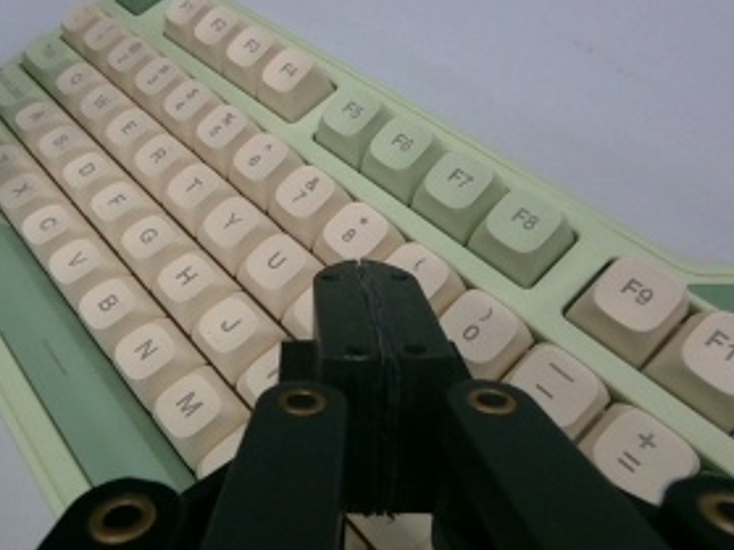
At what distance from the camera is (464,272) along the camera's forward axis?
138mm

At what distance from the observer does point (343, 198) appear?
0.485 ft

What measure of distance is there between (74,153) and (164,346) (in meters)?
0.081

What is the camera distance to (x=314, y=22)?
0.247m

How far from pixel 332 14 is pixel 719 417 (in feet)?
0.693

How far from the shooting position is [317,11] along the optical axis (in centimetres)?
25.2

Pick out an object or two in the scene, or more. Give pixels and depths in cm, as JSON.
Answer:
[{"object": "keyboard", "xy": [188, 203], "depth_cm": 15.5}]

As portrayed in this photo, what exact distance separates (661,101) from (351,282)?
16.0 cm

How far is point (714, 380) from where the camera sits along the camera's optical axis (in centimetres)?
11.3

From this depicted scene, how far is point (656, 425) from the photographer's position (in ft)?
0.362

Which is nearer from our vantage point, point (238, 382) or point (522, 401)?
point (522, 401)

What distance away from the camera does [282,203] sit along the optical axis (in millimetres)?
149

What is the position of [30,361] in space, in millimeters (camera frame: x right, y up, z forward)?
(-85, -22, 135)

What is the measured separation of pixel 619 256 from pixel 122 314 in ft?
0.391

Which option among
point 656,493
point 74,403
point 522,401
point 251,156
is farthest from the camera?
point 251,156

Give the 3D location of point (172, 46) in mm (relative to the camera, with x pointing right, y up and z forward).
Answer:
(-70, 83, 199)

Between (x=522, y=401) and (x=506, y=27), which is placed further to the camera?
(x=506, y=27)

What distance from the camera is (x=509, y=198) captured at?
0.448ft
